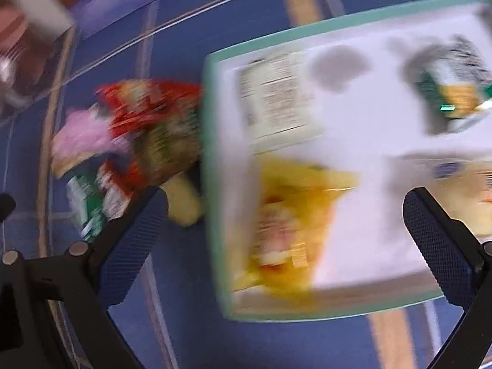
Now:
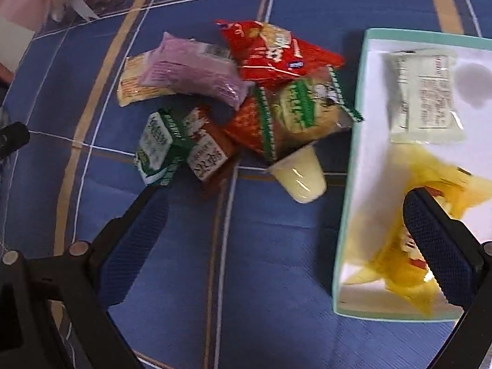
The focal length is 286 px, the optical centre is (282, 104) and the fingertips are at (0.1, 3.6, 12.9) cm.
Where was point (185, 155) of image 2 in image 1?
[100, 206]
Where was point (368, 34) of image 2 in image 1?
[208, 60]
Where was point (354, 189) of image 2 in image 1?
[220, 206]
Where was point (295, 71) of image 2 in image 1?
[159, 113]
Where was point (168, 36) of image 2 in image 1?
[72, 111]
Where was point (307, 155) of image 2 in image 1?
[177, 186]
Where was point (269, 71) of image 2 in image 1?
[133, 123]
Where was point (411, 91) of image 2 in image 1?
[255, 102]
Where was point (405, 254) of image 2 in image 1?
[272, 259]
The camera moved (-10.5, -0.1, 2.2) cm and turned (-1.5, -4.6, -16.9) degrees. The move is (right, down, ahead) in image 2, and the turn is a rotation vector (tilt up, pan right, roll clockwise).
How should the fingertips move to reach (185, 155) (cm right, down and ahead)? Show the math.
In image 1: (100, 206)
Lens distortion: too large to triangulate
Depth by eye ≈ 22.1 cm
Right of the camera ≈ -7.9 cm
Down from the camera ≈ 4.2 cm
Offset = (right, down, depth) − fingertips = (-7.9, 4.2, 22.1) − (0.1, 3.6, 12.9) = (-8.0, 0.6, 9.2) cm
If I closed now, would that point be between the fingertips? no
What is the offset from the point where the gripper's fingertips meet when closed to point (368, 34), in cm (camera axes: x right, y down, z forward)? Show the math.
In image 1: (208, 60)
Lens distortion: small
Without the rotation = (208, 60) rotated by (1.5, 4.6, 16.9) degrees = (248, 37)
Parallax in x = 248 − 368 = -120 px
Pixels from centre = 248 − 282 = -34 px
Depth = (focal length × move right − pixels from centre × move ahead) / parallax = (286 × (-10.5) − (-34) × 2.2) / (-120) = (-3003 − (-74.8)) / (-120) = -2928.2 / (-120) = 24.4 cm
Right of the camera ≈ 7.8 cm
Down from the camera ≈ -6.3 cm
Offset = (right, down, depth) − fingertips = (7.8, -6.3, 24.4) − (0.1, 3.6, 12.9) = (7.7, -9.9, 11.5) cm
If I closed now, would that point be between the fingertips? no
